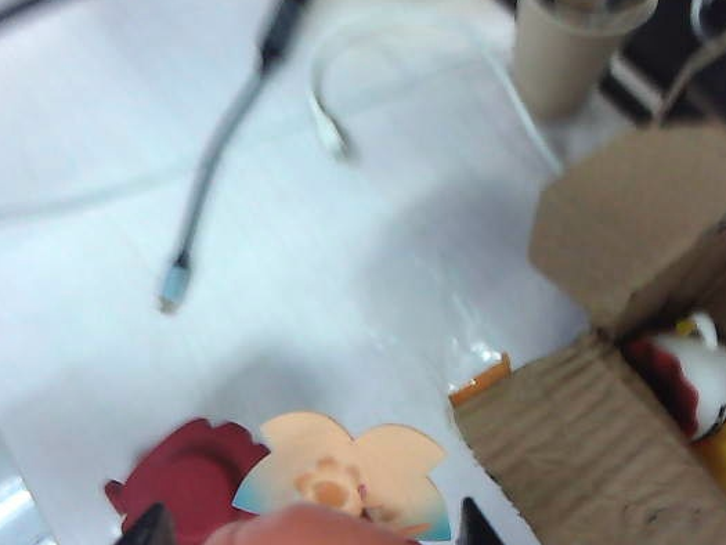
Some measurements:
Work out which of the spot at pixel (650, 83) and the box at (620, 491) is closer to the camera. Answer in a sentence. Out of the spot at pixel (650, 83) and the box at (620, 491), closest to the camera is the box at (620, 491).
Is the spot at pixel (488, 251) farther from the camera than the spot at pixel (421, 26), or is it the other way around? Answer in a sentence. Given the spot at pixel (488, 251) and the spot at pixel (421, 26), the farther one from the lens is the spot at pixel (421, 26).
Okay, the spot at pixel (679, 60) versus the spot at pixel (546, 69): which one's closer to the camera? Answer in a sentence. In this photo, of the spot at pixel (679, 60) and the spot at pixel (546, 69), the one closer to the camera is the spot at pixel (546, 69).
How far apart, point to point, are the spot at pixel (488, 251) and the box at (620, 491)? Answer in a sentence. A string stretched from the spot at pixel (488, 251) to the box at (620, 491) would measure 197 millimetres.
I need to know if the spot at pixel (86, 190) is closer than 180 millimetres to the camera. No.
distance from the spot at pixel (650, 83) to the spot at pixel (421, 26)? Answer in a sentence. distance from the spot at pixel (650, 83) to the spot at pixel (421, 26) is roughly 163 millimetres
